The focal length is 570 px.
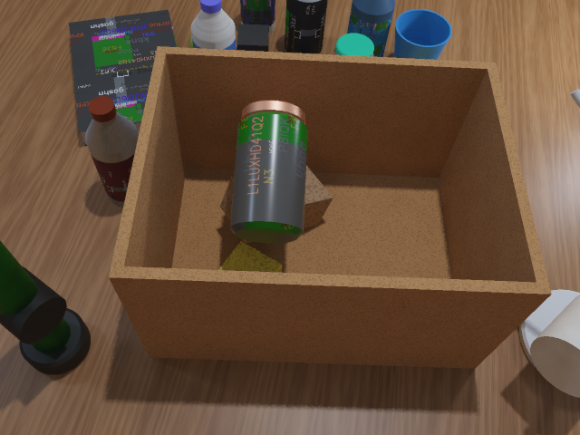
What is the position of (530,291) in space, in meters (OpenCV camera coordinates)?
(0.219, 0.067, 0.520)

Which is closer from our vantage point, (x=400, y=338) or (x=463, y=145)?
(x=400, y=338)

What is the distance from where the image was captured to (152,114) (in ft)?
2.010

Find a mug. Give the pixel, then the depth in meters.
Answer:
(560, 350), 0.585 meters

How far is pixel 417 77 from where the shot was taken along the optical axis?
2.250 feet

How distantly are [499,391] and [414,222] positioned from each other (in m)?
0.248

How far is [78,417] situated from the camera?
65.5 cm

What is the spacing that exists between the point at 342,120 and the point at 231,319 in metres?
0.314

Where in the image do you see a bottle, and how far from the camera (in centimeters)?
(111,147), 70.2 centimeters

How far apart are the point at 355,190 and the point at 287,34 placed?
308 millimetres

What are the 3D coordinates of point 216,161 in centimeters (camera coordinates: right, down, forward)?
(-10.8, -8.1, 83.4)

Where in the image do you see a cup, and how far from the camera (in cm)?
[420,33], 96.1 cm

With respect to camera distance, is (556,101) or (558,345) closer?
(558,345)

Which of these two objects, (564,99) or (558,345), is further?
(564,99)

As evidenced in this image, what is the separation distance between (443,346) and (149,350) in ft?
1.113

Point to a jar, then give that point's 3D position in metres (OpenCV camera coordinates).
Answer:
[270,173], at (-0.021, -0.048, 0.619)

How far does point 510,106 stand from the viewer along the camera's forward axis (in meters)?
0.944

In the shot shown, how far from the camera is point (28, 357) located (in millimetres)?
654

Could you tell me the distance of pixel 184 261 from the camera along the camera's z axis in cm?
76.3

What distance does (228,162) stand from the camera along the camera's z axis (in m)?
0.836

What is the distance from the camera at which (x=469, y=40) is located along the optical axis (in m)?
1.027
